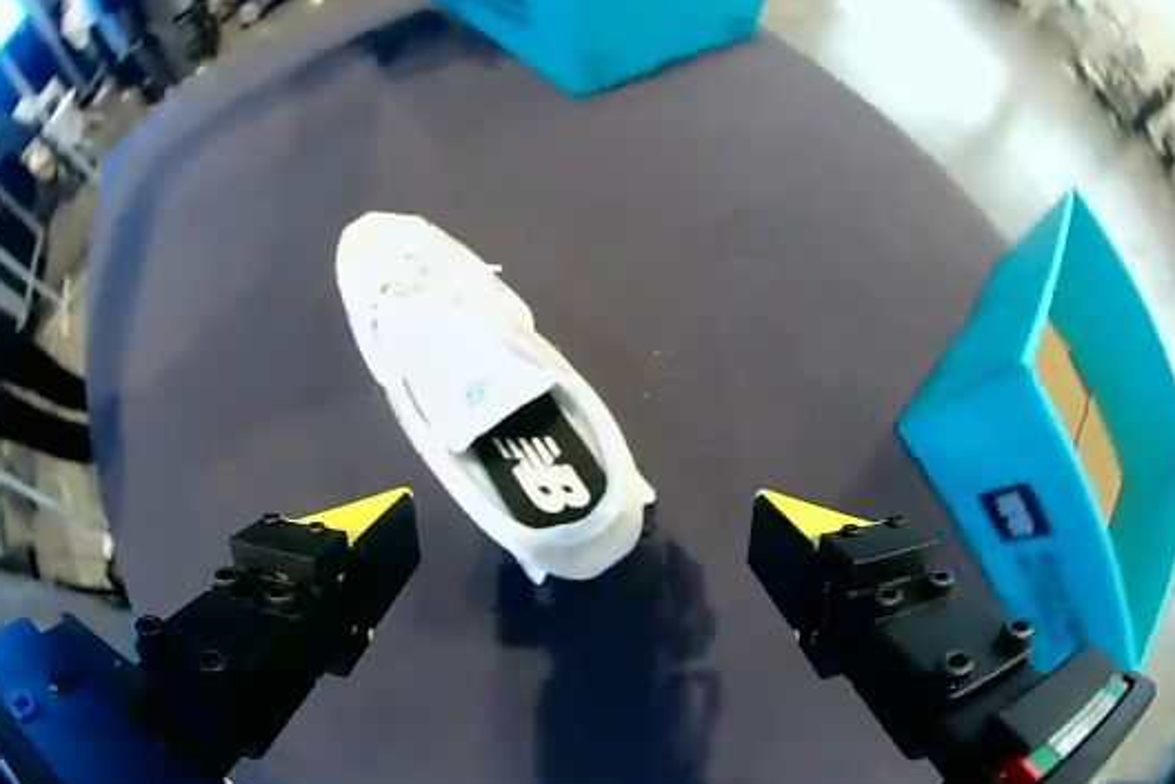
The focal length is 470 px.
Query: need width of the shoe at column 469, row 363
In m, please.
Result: Looks like 0.087 m.
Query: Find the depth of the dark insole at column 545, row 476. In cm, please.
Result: 25.2 cm, roughly.
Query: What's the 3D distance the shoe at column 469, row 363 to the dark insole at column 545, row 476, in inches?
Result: About 3.1 in.
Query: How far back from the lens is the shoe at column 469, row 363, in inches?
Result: I'd say 8.8 in.
